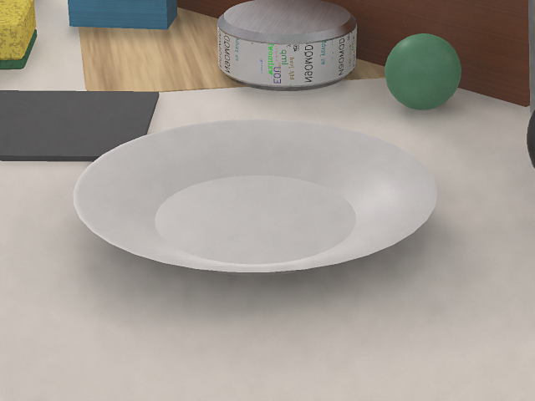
Q1. I want to know how far the can at <287, 44> is from the camera.
A1. Its depth is about 69.0 cm.

Q2. How far away does the surface at <78, 138> sit from the point where this was shot?
A2. I'd say 63.6 cm.

Q3. Between the ball at <423, 71> and the plate at <255, 195>, which is nearer the lens?
A3. Should be the plate.

